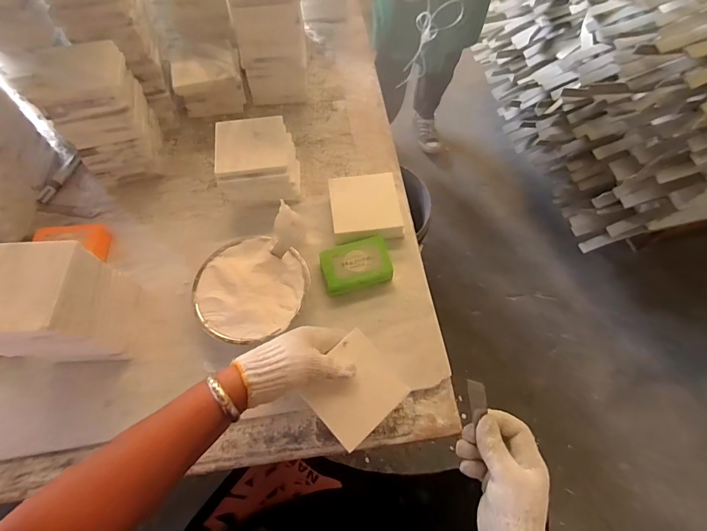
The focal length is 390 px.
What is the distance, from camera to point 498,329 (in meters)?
1.505

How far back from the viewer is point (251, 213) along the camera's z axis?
24.78 inches

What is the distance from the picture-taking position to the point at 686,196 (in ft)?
3.953

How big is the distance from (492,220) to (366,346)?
145.6cm

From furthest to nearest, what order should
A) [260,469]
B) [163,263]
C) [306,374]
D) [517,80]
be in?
[517,80] > [260,469] > [163,263] > [306,374]

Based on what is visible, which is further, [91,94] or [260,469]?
[260,469]

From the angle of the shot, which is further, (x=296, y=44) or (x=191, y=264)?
(x=296, y=44)

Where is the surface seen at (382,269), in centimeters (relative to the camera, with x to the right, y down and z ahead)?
(4.0, 0.6, 54.3)

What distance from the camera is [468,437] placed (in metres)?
0.443

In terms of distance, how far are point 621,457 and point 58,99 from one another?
1.609 meters

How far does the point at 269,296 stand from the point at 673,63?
1.287 m

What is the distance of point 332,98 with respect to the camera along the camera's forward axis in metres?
0.755

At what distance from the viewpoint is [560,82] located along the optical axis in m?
1.436

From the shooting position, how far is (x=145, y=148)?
0.618 m

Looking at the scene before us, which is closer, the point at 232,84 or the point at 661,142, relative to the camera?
the point at 232,84

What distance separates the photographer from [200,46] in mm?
712

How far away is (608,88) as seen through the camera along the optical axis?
3.954ft

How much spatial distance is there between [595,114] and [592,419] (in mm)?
1000

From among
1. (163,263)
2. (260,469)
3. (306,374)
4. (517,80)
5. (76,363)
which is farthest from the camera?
(517,80)

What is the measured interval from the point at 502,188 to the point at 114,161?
5.000ft

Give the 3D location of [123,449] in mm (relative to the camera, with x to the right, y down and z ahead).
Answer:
(-198, 158, 339)

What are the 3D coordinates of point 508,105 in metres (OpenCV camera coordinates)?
(0.658, -0.679, 1.671)

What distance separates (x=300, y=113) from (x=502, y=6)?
55.13 inches
